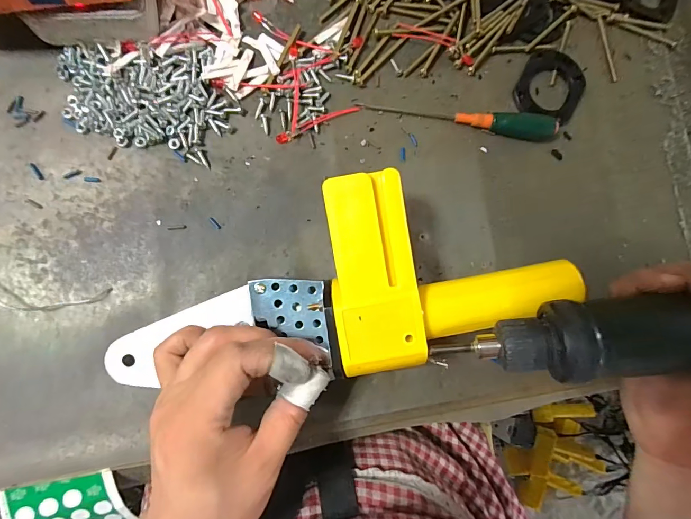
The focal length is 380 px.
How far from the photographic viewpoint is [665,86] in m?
0.309

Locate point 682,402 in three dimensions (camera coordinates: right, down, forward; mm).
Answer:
(174, 73, 194)

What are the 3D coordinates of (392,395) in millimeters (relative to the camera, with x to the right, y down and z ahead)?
(32, 92, 255)

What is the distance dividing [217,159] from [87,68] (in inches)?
3.94

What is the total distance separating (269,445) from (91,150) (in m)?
0.216

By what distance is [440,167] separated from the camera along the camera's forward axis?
27.9cm

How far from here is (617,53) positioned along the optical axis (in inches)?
12.10

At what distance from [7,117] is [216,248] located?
0.511ft

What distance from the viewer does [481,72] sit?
291 mm

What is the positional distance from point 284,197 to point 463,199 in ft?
0.424

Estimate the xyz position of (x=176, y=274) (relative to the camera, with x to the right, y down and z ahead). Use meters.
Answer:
(-0.109, 0.009, 0.244)

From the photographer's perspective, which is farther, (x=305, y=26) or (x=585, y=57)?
(x=585, y=57)

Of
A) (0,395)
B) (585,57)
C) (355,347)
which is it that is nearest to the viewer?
(355,347)

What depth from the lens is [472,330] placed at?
216 millimetres

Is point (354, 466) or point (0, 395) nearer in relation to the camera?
point (0, 395)

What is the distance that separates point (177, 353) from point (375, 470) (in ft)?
0.561

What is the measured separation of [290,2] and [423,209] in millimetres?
181

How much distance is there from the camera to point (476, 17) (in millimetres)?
281

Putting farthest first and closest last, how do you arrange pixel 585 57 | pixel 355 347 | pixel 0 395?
1. pixel 585 57
2. pixel 0 395
3. pixel 355 347

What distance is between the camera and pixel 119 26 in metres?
0.236

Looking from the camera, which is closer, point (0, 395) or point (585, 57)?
point (0, 395)

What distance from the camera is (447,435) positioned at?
0.353 meters

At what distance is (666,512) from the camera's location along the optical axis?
0.648ft
